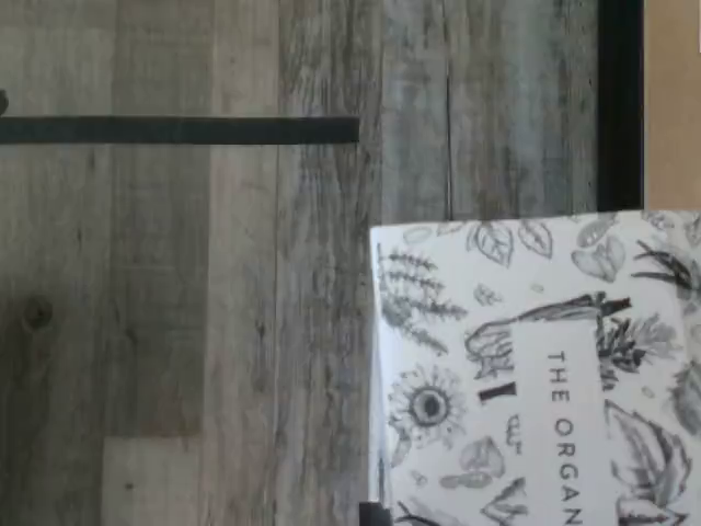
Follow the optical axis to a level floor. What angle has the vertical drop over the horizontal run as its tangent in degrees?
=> 85°
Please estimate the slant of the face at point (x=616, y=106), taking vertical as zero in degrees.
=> 7°
